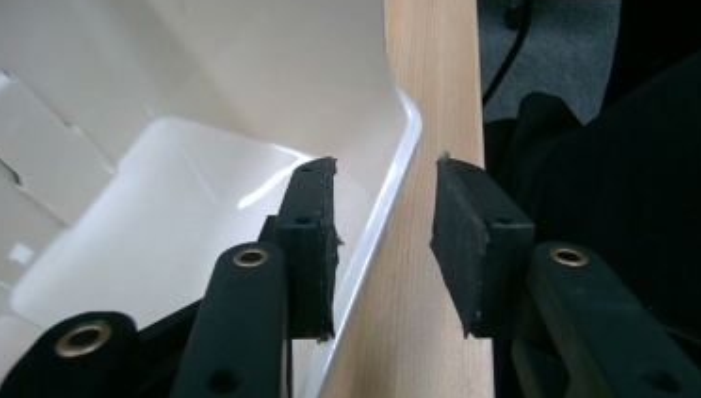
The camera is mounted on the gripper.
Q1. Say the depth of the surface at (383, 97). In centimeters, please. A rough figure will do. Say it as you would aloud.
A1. seventeen centimetres

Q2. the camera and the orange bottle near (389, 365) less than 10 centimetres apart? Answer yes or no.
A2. no orange bottle in this image

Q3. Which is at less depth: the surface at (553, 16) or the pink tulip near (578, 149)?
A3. not visible

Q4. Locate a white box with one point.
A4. (166, 166)

